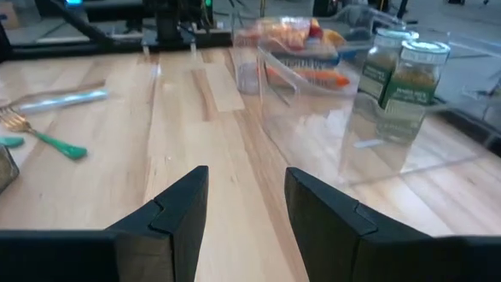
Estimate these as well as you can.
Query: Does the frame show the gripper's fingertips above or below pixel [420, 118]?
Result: Below
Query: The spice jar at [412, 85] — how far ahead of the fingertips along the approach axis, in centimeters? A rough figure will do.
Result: 18
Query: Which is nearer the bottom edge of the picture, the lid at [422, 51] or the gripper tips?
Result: The gripper tips
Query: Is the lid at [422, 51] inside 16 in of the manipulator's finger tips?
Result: Yep
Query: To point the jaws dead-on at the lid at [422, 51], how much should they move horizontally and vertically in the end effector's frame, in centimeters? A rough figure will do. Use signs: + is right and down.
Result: [18, -3]
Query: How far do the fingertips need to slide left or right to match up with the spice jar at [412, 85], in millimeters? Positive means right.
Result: 178
